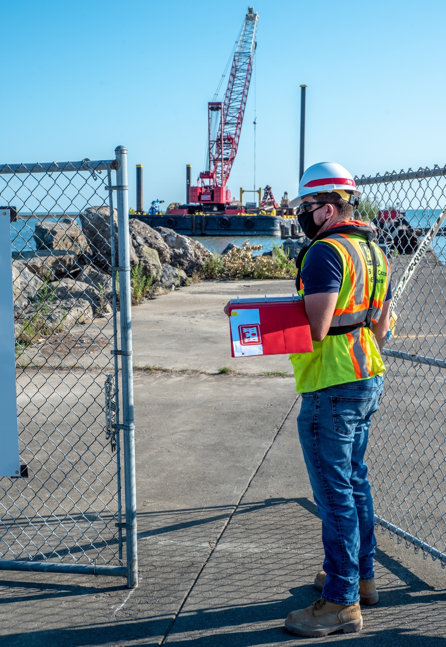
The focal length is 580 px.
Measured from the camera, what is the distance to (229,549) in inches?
126

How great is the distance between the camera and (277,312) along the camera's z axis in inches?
91.2

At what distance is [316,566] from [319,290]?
160cm

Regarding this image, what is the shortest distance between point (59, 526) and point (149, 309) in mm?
7677

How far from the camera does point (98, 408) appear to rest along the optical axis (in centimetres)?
557

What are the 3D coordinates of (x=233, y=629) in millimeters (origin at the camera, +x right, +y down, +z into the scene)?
(46, 1337, 2537)

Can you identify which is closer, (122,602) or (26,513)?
(122,602)

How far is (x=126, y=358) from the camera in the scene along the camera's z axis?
2721 mm

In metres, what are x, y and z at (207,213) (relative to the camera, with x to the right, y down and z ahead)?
(-1.55, -11.08, 58.56)

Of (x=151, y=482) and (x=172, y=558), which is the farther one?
(x=151, y=482)

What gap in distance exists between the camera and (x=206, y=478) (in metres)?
4.07

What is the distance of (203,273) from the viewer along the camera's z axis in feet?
52.6

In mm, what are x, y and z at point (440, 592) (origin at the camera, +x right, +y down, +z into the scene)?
(1055, 1308, 2818)

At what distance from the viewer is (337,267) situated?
7.45 ft

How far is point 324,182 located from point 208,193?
195 feet

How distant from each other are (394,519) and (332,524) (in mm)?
1371

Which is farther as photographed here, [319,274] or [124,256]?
[124,256]

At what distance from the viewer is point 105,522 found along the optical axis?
353cm

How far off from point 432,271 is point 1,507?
300cm

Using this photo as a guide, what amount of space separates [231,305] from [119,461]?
1046 mm

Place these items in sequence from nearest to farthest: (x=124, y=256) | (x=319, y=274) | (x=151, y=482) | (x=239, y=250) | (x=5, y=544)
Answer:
(x=319, y=274) < (x=124, y=256) < (x=5, y=544) < (x=151, y=482) < (x=239, y=250)

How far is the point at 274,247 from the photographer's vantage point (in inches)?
724

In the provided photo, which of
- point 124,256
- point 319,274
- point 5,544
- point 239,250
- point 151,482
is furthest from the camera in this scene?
point 239,250
